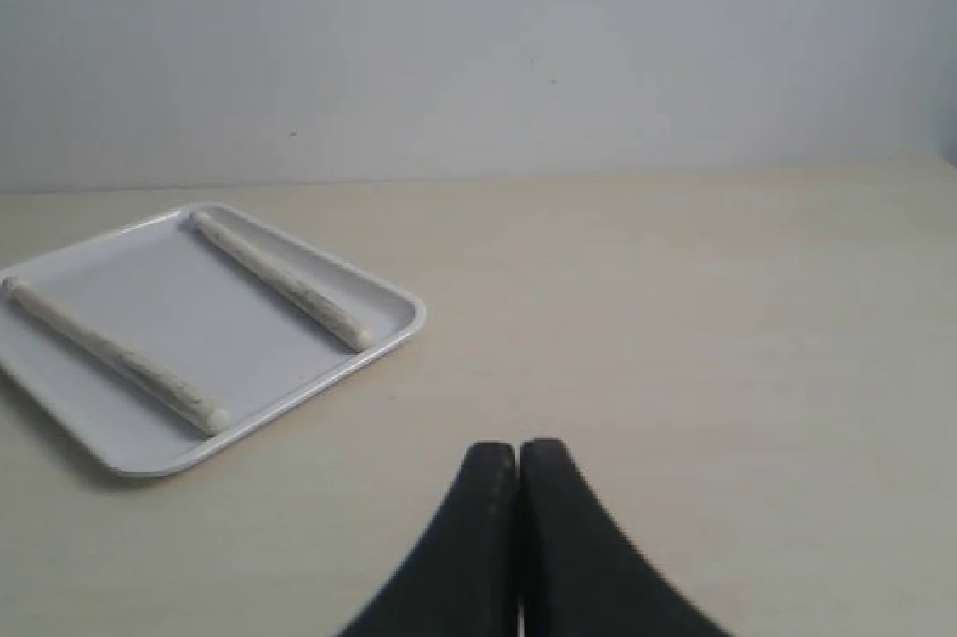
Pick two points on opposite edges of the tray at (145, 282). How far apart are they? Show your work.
Physical size ≈ 19.6 cm
Edges: (31, 392), (361, 270)
Size in pixels = √((361 − 31)² + (392 − 270)²) = 352 px
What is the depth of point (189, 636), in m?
0.320
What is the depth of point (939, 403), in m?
0.435
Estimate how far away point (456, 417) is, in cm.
43.0
